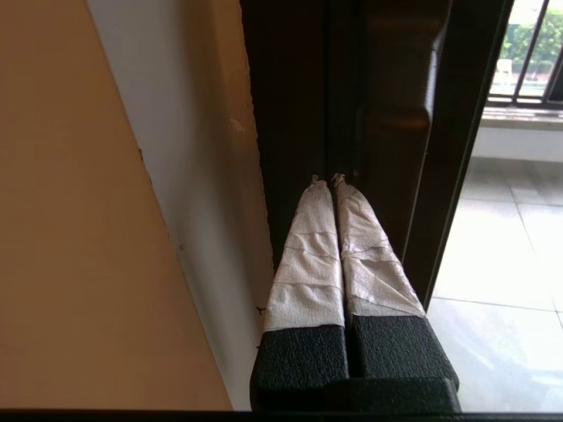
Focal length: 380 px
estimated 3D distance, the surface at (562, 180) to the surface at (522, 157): 0.2 meters
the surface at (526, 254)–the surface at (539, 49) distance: 1.0 meters
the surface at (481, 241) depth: 1.5 meters
